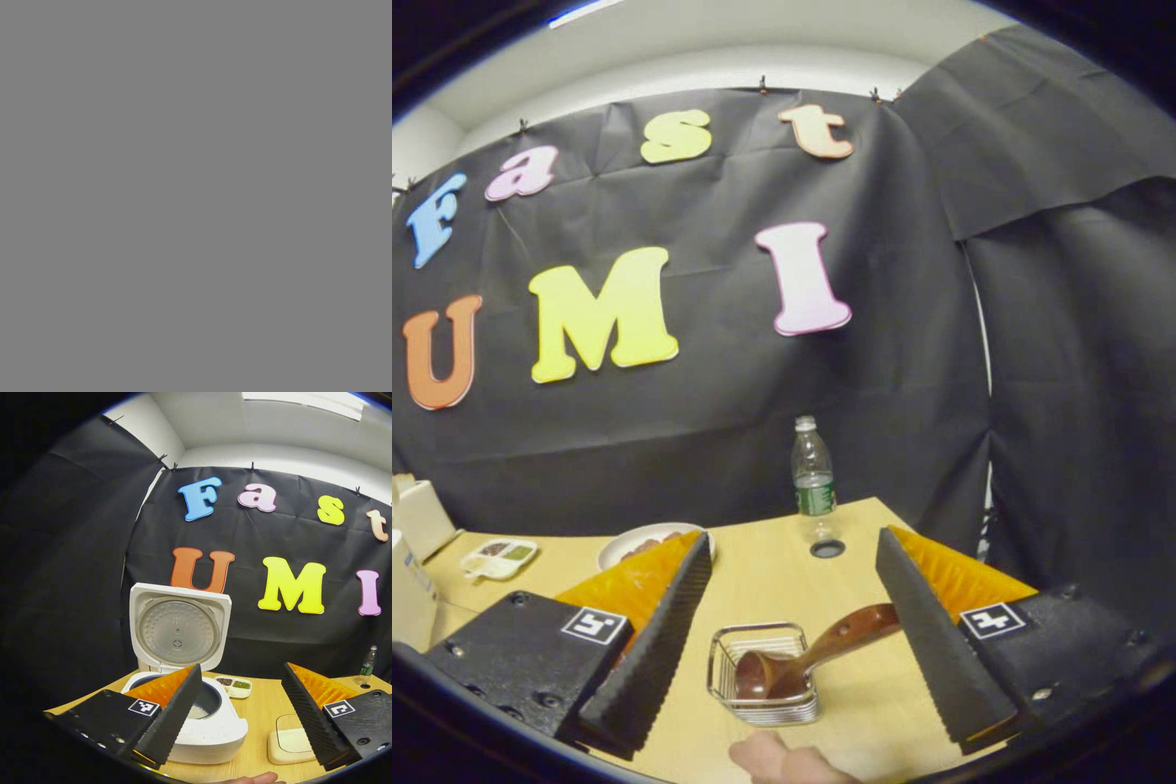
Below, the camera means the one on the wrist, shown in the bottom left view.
Say whether the surface at (x=287, y=622) sits closer to the lens than the small white divided dish at (x=235, y=687) does.
No
Please verify whether the lens is less than 77cm from the pale wooden table at (x=261, y=710).
Yes
What is the distance between the camera and the surface at (x=231, y=651)? [centimeters]
74.2cm or so.
What's the camera depth reading for the surface at (x=343, y=588)? [centimeters]
Around 61.3cm.
Let me know the depth of the surface at (x=322, y=648). [centimeters]
I'd estimate 61.4cm.
If I'm looking through this camera, how far away is the surface at (x=289, y=535)? [centimeters]
Its depth is about 72.2cm.
how far is the pale wooden table at (x=261, y=710) from the small white divided dish at (x=235, y=687) in real life
[centimeters]
It's about 15.8cm.
